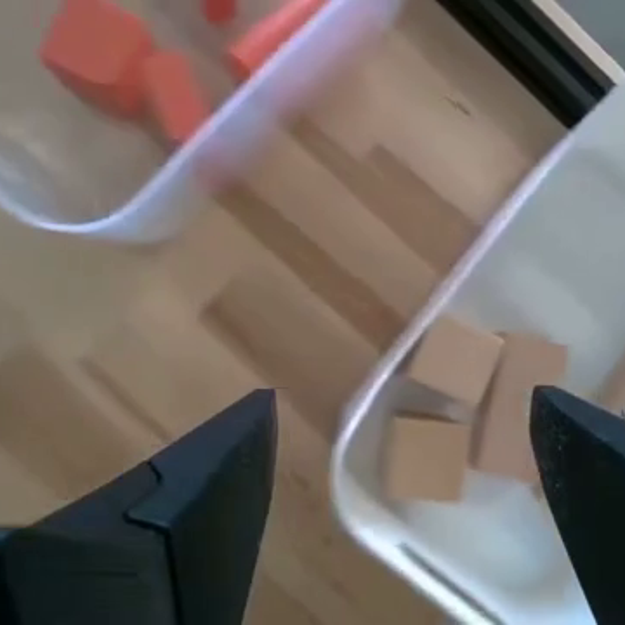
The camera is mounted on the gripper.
- Along the camera's left-right direction, which way would the tan cube seen at (427, 440) have to move to get closer to the pale natural-wood cube seen at (532, 356): right or left?
= right
- If sunlight bounced off a mirror at the pale natural-wood cube seen at (532, 356) and landed on the tan cube seen at (427, 440), which way in the frame would the reflected light travel, left or right?
= left
